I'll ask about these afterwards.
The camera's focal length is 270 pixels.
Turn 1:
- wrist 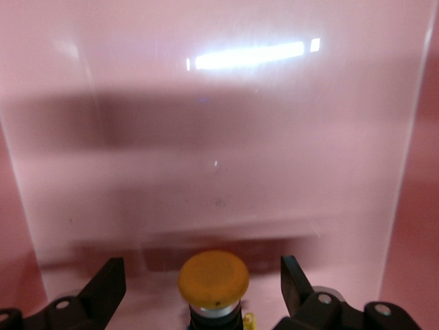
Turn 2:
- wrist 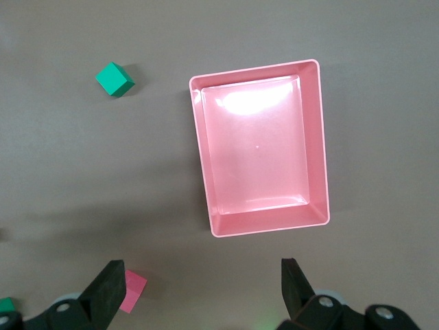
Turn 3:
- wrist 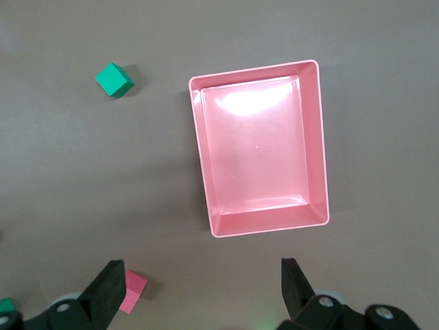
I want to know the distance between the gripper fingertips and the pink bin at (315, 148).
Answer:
44.3 centimetres
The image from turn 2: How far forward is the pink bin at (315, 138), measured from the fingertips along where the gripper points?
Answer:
38.9 centimetres
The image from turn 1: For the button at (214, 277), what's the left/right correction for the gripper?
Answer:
0.7 centimetres right
